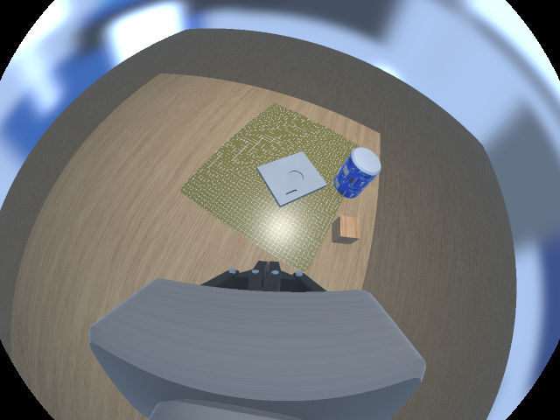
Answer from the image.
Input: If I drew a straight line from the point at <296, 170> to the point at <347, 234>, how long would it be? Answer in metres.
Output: 0.192 m
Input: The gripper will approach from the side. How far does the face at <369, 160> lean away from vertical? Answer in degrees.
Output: 90 degrees
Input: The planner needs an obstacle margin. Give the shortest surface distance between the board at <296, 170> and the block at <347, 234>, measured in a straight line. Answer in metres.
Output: 0.083 m
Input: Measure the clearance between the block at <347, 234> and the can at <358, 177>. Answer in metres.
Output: 0.069 m
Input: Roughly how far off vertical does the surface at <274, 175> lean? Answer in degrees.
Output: 90 degrees
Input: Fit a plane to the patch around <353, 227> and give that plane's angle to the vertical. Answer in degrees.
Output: 90 degrees
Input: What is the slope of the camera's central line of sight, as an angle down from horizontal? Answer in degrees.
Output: 64 degrees
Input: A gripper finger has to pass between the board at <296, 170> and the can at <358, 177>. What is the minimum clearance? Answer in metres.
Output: 0.020 m
